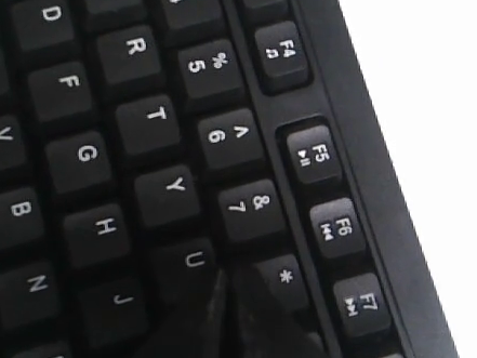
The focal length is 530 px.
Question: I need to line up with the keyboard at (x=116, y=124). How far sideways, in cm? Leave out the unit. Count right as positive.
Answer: -2.8

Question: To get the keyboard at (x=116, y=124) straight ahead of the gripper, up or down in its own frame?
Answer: up

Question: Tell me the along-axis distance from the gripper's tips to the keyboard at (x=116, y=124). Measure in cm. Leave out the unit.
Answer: 3.0

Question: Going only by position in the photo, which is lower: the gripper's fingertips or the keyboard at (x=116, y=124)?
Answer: the gripper's fingertips

